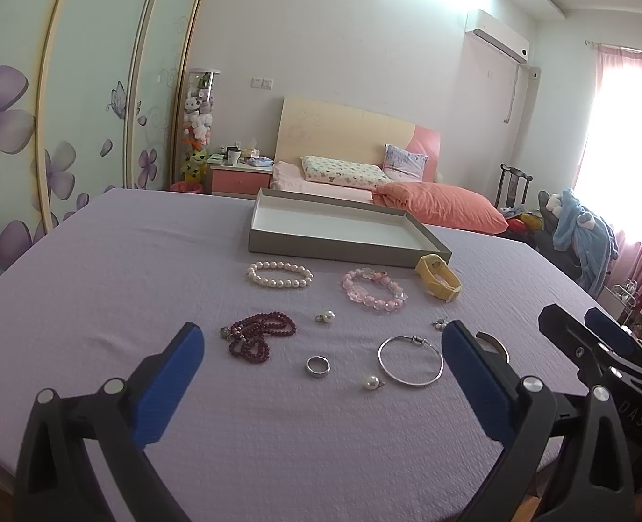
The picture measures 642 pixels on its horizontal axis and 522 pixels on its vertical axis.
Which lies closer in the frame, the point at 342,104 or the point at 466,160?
the point at 342,104

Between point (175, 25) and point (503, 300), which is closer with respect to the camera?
point (503, 300)

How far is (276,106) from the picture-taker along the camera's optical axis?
2.08 metres

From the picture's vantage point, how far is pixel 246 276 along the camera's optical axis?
345 millimetres

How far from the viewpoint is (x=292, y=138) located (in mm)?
2162

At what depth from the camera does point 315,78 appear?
2.01 metres

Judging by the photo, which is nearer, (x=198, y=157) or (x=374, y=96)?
(x=198, y=157)

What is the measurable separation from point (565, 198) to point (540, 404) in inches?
92.04

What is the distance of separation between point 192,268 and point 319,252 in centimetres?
17.7

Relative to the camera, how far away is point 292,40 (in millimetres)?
1811

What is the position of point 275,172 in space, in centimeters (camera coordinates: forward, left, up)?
(202.7, 33.4, 65.1)

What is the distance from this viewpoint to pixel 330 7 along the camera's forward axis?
5.543 feet

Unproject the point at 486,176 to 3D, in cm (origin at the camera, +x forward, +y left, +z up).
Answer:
(272.7, -184.7, 91.9)

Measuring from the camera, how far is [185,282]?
0.31 m

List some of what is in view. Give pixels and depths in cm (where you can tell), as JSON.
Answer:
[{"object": "thin silver bangle", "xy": [410, 361]}, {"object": "white pearl bracelet", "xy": [278, 274]}, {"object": "pink bead bracelet", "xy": [374, 294]}, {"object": "yellow watch", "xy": [437, 276]}, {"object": "grey tray", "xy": [339, 252], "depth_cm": 41.3}, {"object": "ring", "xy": [317, 366]}]

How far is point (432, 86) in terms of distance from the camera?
2164 mm

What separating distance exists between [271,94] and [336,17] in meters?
0.90

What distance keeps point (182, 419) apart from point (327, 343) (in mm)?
154
